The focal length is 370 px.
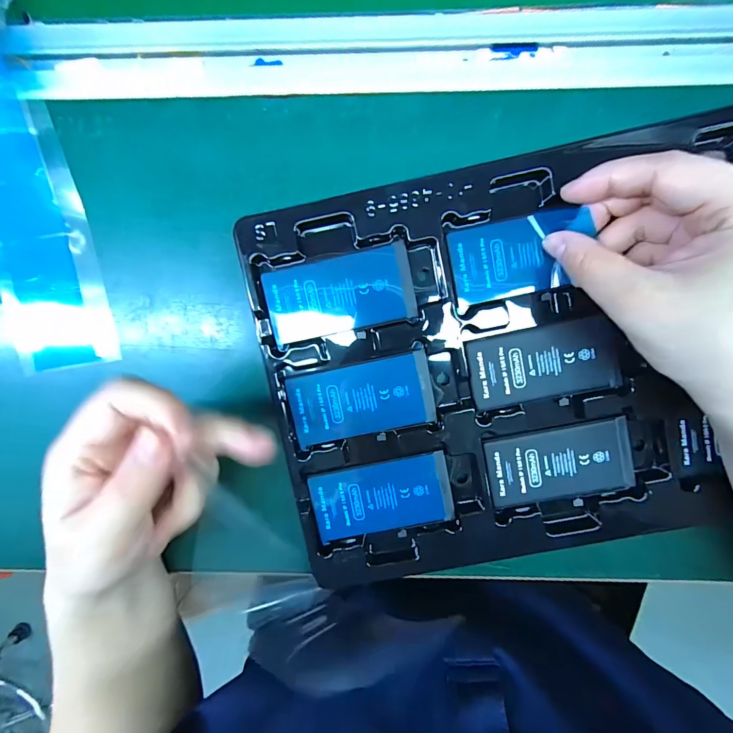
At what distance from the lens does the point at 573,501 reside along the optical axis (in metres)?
0.227

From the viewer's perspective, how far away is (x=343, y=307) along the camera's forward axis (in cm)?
21.7

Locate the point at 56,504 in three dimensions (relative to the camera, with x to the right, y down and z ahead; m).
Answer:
(-0.135, 0.060, 0.161)

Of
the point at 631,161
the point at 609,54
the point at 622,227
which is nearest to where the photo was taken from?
the point at 631,161

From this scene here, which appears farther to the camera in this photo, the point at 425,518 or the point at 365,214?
the point at 425,518

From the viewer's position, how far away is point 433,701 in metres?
0.178

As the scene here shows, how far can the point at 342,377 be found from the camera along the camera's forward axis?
22.2 cm

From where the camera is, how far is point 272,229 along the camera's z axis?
207 millimetres

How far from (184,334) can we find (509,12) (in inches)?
10.48

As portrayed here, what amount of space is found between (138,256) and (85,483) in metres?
0.140

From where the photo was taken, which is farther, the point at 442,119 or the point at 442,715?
the point at 442,119

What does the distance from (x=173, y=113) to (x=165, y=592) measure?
296 mm

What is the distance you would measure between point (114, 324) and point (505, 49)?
28.6 centimetres

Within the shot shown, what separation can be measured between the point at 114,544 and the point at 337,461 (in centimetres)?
11.2

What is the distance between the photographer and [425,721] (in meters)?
0.171

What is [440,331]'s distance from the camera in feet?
0.712

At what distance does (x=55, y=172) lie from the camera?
21.9 centimetres

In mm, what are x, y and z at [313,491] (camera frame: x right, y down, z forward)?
(-32, 77, 229)

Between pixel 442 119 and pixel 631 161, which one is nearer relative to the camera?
pixel 631 161

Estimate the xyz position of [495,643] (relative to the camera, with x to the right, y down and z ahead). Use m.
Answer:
(0.070, 0.150, 0.201)

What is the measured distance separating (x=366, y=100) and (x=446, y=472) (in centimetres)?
22.6

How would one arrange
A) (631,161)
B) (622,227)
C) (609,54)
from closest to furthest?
1. (631,161)
2. (622,227)
3. (609,54)

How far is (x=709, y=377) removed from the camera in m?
0.164
